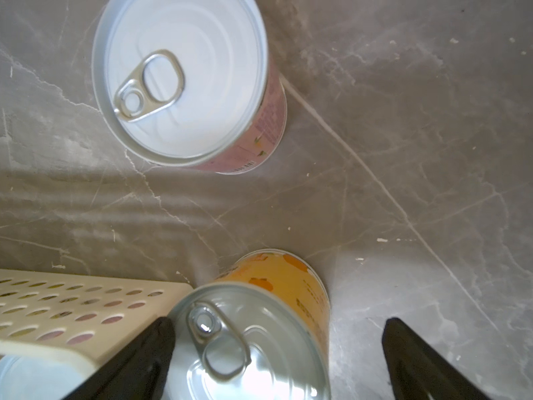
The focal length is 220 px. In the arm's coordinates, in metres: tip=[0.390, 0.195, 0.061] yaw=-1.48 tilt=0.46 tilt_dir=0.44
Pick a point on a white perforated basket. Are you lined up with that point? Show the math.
White perforated basket: pixel (59, 317)
Where the gripper would land: (289, 279)
Offset right in the image ≈ -0.125 m
Offset up in the image ≈ -0.012 m
Image right, in the arm's axes = (cos(yaw), sin(yaw)) = (cos(-1.48), sin(-1.48)) = (0.091, -0.996)
Image up, in the arm's axes = (-sin(yaw), cos(yaw)) = (0.996, 0.091)
Move = offset right × image right + offset up × image up = -0.125 × (0.091, -0.996) + (-0.012) × (0.996, 0.091) = (-0.023, 0.123) m
Target = tip + move = (0.390, 0.195) + (-0.023, 0.123) = (0.367, 0.318) m
Distance to move = √((-0.023)² + 0.123²) = 0.125 m
Lined up (within 0.02 m)? 0.125 ≥ 0.02, so no
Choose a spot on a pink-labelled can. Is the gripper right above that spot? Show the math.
Pink-labelled can: pixel (190, 93)
Where the gripper would land: (289, 279)
Offset right in the image ≈ -0.035 m
Offset up in the image ≈ 0.092 m
Image right, in the arm's axes = (cos(yaw), sin(yaw)) = (cos(-1.48), sin(-1.48)) = (0.091, -0.996)
Image up, in the arm's axes = (-sin(yaw), cos(yaw)) = (0.996, 0.091)
Move = offset right × image right + offset up × image up = -0.035 × (0.091, -0.996) + 0.092 × (0.996, 0.091) = (0.088, 0.043) m
Target = tip + move = (0.390, 0.195) + (0.088, 0.043) = (0.478, 0.238) m
Distance to move = √(0.088² + 0.043²) = 0.098 m
Lined up (within 0.02 m)? 0.098 ≥ 0.02, so no
